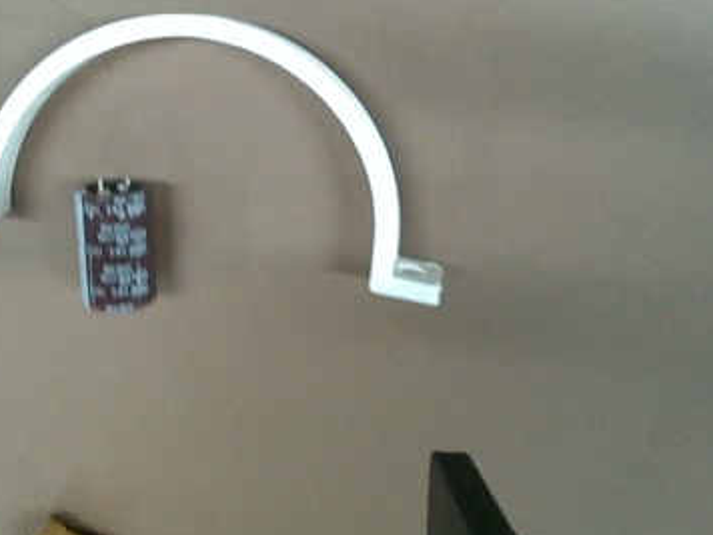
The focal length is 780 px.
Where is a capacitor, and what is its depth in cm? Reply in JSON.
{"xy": [117, 247], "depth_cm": 29.1}
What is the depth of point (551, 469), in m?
0.327
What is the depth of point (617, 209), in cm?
29.5
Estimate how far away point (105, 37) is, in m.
0.274
